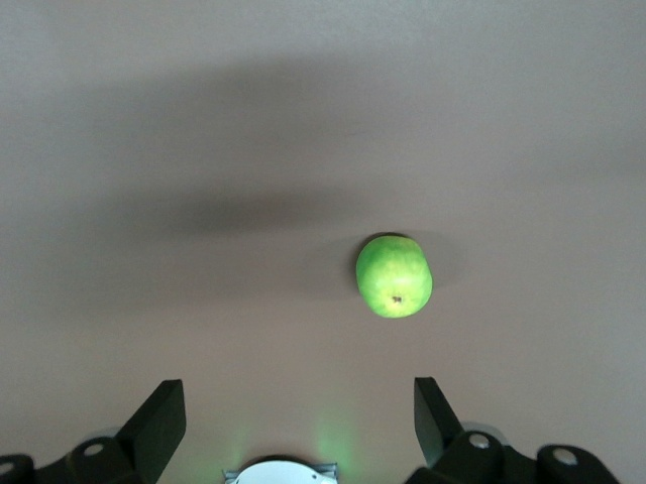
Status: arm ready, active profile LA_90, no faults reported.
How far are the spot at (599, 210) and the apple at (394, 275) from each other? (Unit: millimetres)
237 millimetres.
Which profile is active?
LA_90.
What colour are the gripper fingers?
Black.
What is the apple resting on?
The apple is resting on a plain, flat surface.
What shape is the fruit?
The fruit is roughly round.
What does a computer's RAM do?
RAM temporarily holds the data and programs a computer is currently using.
